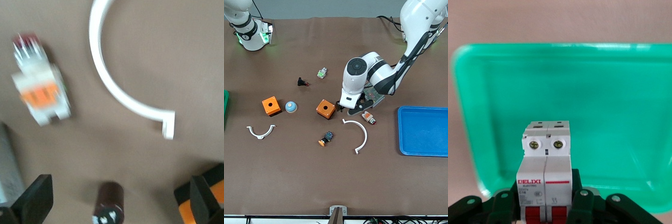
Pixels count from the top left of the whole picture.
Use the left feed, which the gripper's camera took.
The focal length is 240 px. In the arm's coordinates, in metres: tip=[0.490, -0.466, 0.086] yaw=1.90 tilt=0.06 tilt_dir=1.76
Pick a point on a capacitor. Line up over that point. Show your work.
Capacitor: pixel (108, 206)
Where the gripper would land: (122, 148)
Gap right in the image ≈ -0.014 m
Gap up in the image ≈ -0.041 m
Image right, in the arm's axes = (cos(yaw), sin(yaw)) = (cos(1.90), sin(1.90)) = (-0.323, 0.946)
Image up, in the arm's axes = (-sin(yaw), cos(yaw)) = (-0.946, -0.323)
Move = gap right × image right + gap up × image up = -0.014 × (-0.323, 0.946) + (-0.041) × (-0.946, -0.323) = (0.043, 0.000) m
Target = tip + move = (0.490, -0.466) + (0.043, 0.000) = (0.533, -0.466) m
Length of the move = √(0.043² + 0.000²) = 0.043 m
Already lined up (within 0.02 m)? 0.043 ≥ 0.02, so no
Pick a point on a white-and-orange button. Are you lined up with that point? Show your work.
White-and-orange button: pixel (40, 88)
Where the gripper would land: (122, 148)
Gap right in the image ≈ -0.074 m
Gap up in the image ≈ 0.070 m
Image right, in the arm's axes = (cos(yaw), sin(yaw)) = (cos(1.90), sin(1.90)) = (-0.323, 0.946)
Image up, in the arm's axes = (-sin(yaw), cos(yaw)) = (-0.946, -0.323)
Move = gap right × image right + gap up × image up = -0.074 × (-0.323, 0.946) + 0.070 × (-0.946, -0.323) = (-0.042, -0.093) m
Target = tip + move = (0.490, -0.466) + (-0.042, -0.093) = (0.448, -0.559) m
Length of the move = √((-0.042)² + (-0.093)²) = 0.102 m
Lined up (within 0.02 m)? 0.102 ≥ 0.02, so no
